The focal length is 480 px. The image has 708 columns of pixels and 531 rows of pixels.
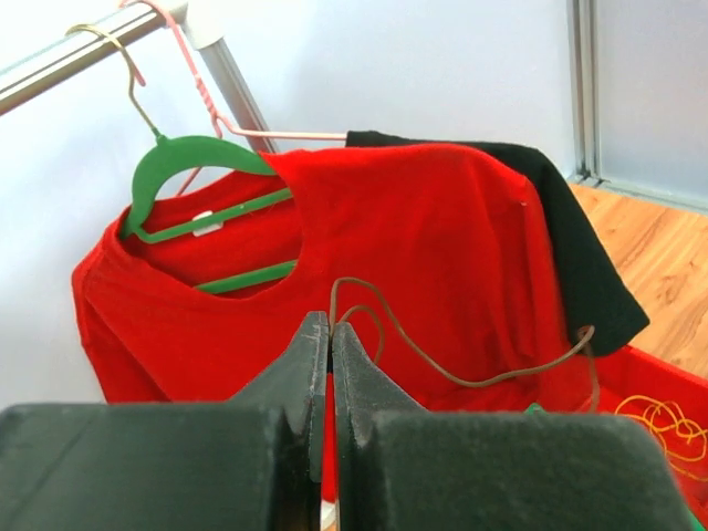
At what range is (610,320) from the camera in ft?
1.198

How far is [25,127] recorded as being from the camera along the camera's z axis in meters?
0.389

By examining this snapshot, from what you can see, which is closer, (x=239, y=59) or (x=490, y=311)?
(x=490, y=311)

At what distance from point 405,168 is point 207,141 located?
5.26 inches

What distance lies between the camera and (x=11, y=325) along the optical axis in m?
0.435

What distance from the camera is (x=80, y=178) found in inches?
16.86

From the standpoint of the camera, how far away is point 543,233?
1.084ft

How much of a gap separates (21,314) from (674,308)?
30.07 inches

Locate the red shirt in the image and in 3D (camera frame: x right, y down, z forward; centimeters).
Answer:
(433, 232), at (5.6, -2.3, 34.4)

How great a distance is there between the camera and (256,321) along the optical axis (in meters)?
0.435

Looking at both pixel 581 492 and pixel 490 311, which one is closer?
pixel 581 492

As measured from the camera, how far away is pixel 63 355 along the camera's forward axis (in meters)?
0.474

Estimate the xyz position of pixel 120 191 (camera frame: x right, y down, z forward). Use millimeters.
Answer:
(-228, -72, 454)

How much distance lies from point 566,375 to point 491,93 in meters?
0.473

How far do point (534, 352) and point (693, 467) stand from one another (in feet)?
0.834

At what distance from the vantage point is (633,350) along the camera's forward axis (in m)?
0.535

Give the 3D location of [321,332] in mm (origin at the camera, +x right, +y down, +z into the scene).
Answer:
(-9, 18, 129)

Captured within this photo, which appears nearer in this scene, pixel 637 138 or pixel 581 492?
pixel 581 492
